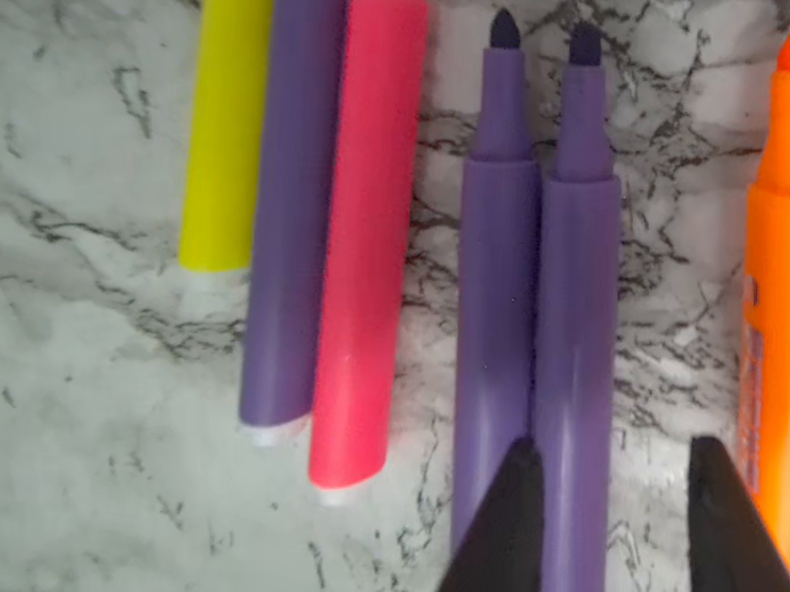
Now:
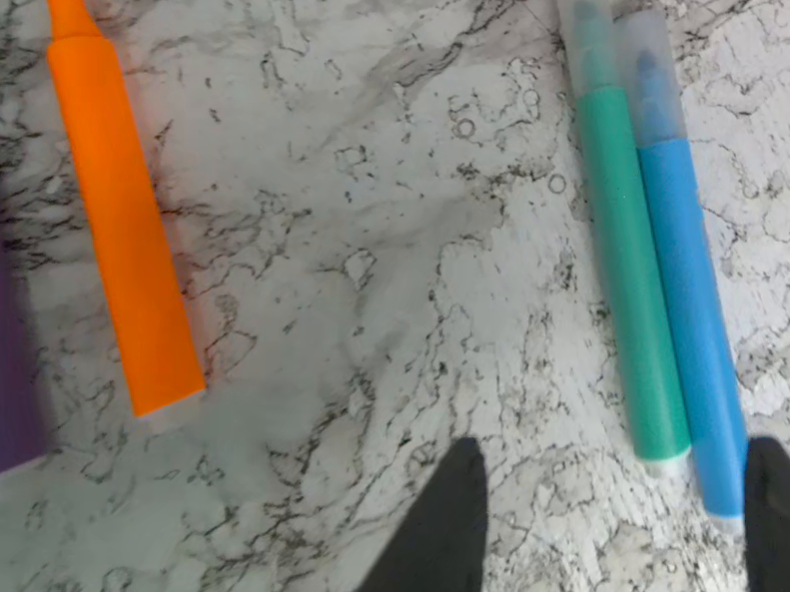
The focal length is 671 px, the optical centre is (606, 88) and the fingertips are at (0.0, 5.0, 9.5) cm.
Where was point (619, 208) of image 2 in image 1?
out of view
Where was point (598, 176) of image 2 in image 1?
out of view
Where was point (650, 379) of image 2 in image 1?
out of view
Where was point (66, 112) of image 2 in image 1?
[757, 289]
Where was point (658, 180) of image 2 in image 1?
out of view
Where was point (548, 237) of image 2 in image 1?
out of view
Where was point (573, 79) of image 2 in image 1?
out of view
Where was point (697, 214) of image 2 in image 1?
out of view
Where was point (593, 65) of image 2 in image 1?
out of view
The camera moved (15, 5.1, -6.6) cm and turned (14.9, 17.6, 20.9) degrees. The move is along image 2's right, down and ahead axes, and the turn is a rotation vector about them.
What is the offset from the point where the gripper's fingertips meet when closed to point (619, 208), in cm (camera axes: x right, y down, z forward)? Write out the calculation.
In image 1: out of view, so can't triangulate
Estimated depth ~ 18.5 cm
Right of the camera ~ 0.3 cm
Down from the camera ~ 3.1 cm
Offset = (right, down, depth) - fingertips = (0.3, 3.1, 18.5) - (0.0, 5.0, 9.5) = (0.3, -1.9, 9.0) cm
Between the fingers? no
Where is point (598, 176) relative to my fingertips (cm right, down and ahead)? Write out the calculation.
In image 1: out of view, so can't triangulate
Estimated depth ~ 18.7 cm
Right of the camera ~ -0.2 cm
Down from the camera ~ 2.3 cm
Offset = (right, down, depth) - fingertips = (-0.2, 2.3, 18.7) - (0.0, 5.0, 9.5) = (-0.2, -2.7, 9.2) cm
Between the fingers? no
